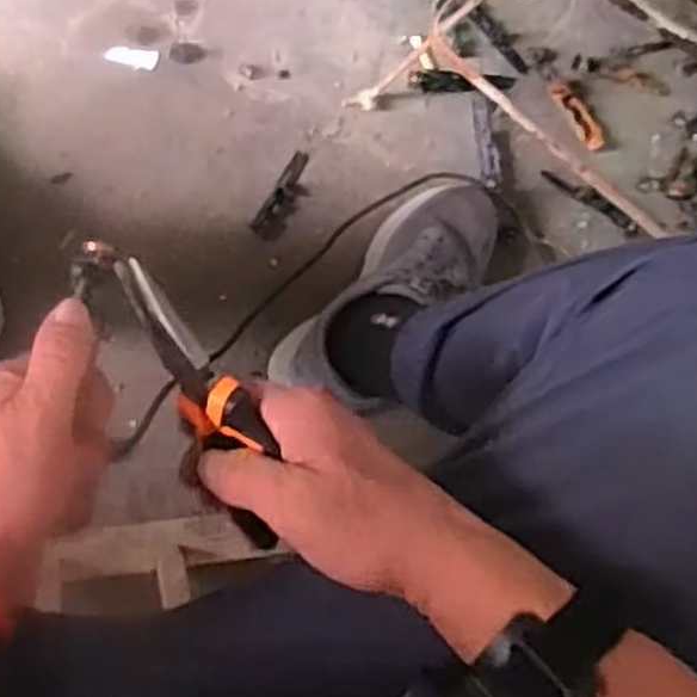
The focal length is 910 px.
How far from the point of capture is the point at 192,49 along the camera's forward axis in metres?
0.807

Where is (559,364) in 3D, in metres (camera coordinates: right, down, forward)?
(0.103, 0.005, 0.488)

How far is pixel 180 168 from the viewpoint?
79.7 centimetres

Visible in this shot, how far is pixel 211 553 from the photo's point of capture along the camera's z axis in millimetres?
773

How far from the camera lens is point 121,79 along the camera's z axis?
78.9cm

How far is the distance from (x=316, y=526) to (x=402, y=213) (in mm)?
509

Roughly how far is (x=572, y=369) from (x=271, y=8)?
1.712ft

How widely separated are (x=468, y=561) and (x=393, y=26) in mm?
624

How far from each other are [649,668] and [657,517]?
0.073 meters

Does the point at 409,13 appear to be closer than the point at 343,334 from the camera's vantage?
No

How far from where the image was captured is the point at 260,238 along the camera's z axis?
0.822 metres

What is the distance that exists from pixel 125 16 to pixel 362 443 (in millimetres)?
569

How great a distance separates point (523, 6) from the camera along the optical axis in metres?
0.905

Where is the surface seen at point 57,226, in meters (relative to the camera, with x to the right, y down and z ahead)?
(-0.260, -0.109, 0.773)

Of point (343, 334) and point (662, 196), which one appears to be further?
point (662, 196)

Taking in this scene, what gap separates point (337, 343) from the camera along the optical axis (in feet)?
2.492

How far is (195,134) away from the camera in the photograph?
31.69 inches

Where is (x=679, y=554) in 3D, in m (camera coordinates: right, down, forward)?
(0.133, 0.081, 0.417)

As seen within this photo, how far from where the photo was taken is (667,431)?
0.425 meters

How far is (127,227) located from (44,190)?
8.2 centimetres
